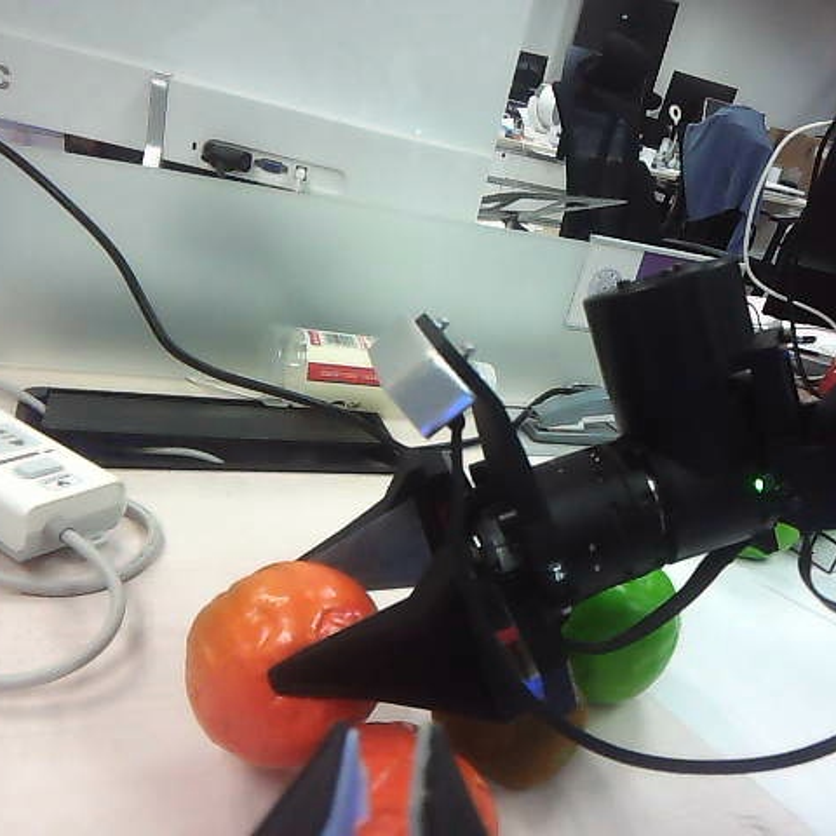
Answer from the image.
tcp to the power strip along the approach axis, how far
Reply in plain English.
Approximately 0.270 m.
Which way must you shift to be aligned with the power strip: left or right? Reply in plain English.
left
